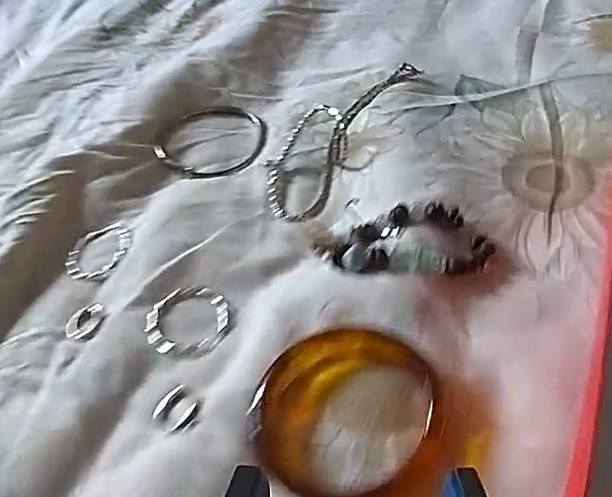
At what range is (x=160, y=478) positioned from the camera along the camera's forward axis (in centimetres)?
21.8

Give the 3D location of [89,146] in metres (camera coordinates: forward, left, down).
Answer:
(0.366, 0.142, -0.070)

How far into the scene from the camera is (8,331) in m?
0.302

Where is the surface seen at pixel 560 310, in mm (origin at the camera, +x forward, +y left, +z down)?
(237, -110, 25)

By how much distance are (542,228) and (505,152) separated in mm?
62

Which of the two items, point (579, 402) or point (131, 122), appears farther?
point (131, 122)

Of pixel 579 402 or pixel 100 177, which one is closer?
pixel 579 402

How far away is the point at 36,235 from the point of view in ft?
1.089

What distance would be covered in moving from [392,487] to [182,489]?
82 mm

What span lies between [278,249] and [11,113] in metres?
0.311

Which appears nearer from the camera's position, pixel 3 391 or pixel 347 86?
pixel 3 391

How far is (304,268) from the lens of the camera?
28.4 centimetres

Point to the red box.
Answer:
[586, 474]

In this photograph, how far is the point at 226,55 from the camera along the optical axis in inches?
16.56

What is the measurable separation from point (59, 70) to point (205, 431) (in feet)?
1.328

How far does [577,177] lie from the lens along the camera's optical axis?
288 millimetres

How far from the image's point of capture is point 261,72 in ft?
1.370

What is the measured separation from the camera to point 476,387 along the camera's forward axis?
0.726 ft

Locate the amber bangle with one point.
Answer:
(353, 412)
